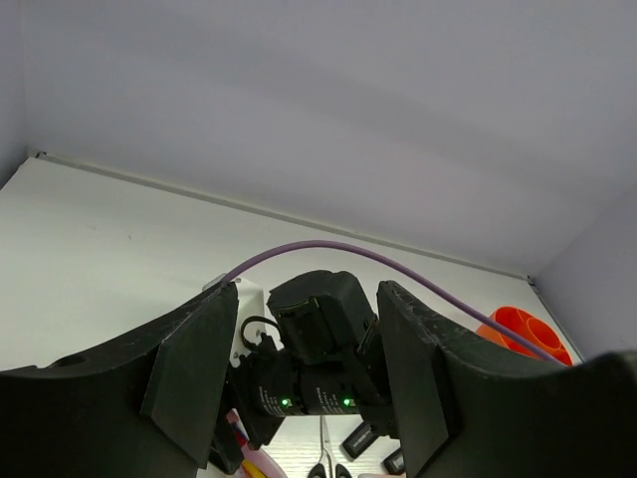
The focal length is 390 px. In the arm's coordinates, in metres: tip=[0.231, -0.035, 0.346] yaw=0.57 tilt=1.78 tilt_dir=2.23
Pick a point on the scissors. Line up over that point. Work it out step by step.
Scissors: pixel (328, 462)
Going straight down, the gripper lands: below the picture
Gap right in the picture ≈ 0.154 m
Gap up in the picture ≈ 0.092 m
Picture right, in the arm's axes = (cos(yaw), sin(yaw)) = (cos(0.57), sin(0.57)) = (0.842, 0.540)
Picture up, in the arm's axes = (-sin(yaw), cos(yaw)) = (-0.540, 0.842)
Move = gap right × picture right + gap up × picture up = 0.154 × (0.842, 0.540) + 0.092 × (-0.540, 0.842) = (0.080, 0.161) m
Goal = tip + move = (0.231, -0.035) + (0.080, 0.161) = (0.311, 0.126) m
Distance to move = √(0.080² + 0.161²) = 0.180 m
Lined up to begin with (within 0.02 m)? 0.180 ≥ 0.02, so no
